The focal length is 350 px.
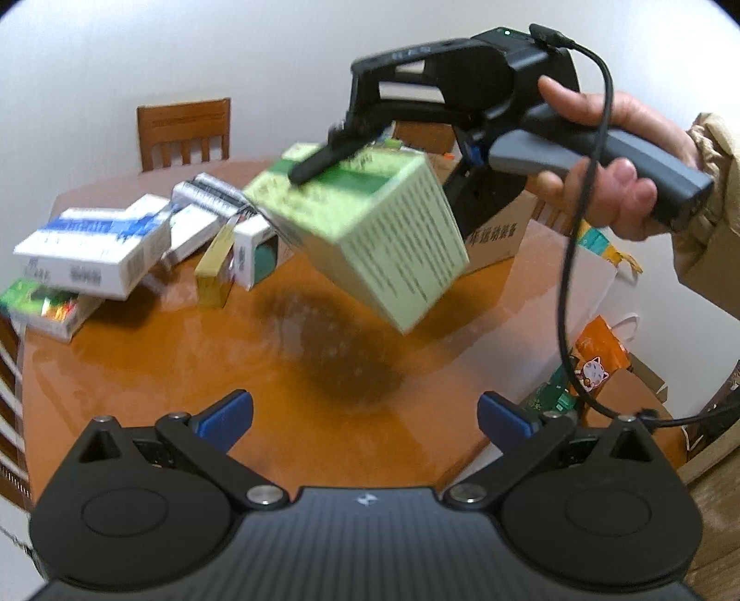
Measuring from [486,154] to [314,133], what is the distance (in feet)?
4.919

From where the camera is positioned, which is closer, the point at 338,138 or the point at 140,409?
the point at 338,138

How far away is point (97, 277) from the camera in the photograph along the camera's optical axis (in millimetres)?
201

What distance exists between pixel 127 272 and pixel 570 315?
517 mm

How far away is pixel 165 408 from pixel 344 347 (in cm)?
15.5

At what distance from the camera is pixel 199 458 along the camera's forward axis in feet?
0.233

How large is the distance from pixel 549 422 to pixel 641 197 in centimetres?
10.3

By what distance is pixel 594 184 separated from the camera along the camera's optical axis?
120 mm

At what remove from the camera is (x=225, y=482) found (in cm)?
6.3

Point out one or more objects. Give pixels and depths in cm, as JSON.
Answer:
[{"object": "pale green box", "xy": [370, 231], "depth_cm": 12.2}, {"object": "glossy bench", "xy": [185, 361], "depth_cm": 24.1}]

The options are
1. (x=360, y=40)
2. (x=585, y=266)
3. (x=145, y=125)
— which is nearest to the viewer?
(x=585, y=266)

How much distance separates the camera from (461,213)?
198mm

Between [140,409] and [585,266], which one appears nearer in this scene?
[140,409]

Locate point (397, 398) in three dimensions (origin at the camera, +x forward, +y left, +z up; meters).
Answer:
(0.258, -0.023, -0.067)

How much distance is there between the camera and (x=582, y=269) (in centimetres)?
60.9

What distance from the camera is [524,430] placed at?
0.321 feet

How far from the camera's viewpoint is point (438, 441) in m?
0.231

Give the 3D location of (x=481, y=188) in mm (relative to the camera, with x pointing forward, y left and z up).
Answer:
(186, -66, 71)
